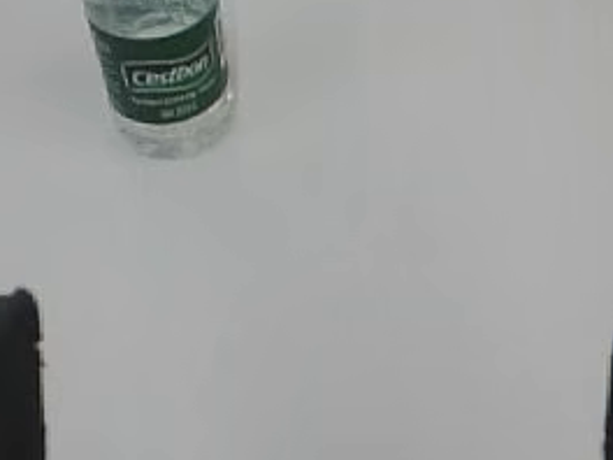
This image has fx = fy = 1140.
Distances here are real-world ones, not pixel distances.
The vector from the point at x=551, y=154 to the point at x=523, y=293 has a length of 8 centimetres.
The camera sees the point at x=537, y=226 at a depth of 49 centimetres.
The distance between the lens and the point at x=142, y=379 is 46 centimetres.
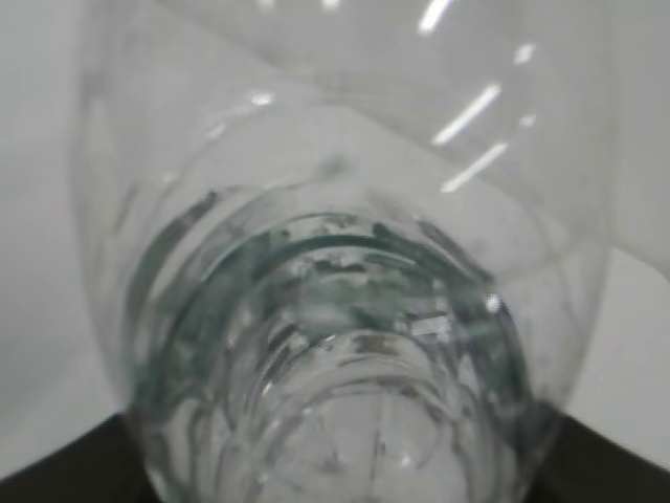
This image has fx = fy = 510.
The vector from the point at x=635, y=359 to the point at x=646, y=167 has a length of 17 centimetres.
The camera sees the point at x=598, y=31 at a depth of 40 centimetres.
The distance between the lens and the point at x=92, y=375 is 26 centimetres.
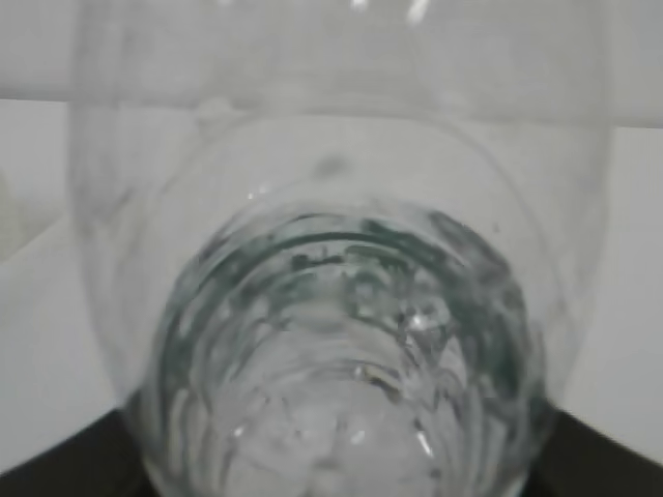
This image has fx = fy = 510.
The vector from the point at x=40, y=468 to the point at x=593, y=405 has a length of 25 centimetres.
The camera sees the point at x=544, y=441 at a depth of 7 centimetres.
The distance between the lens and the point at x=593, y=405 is 24 centimetres.
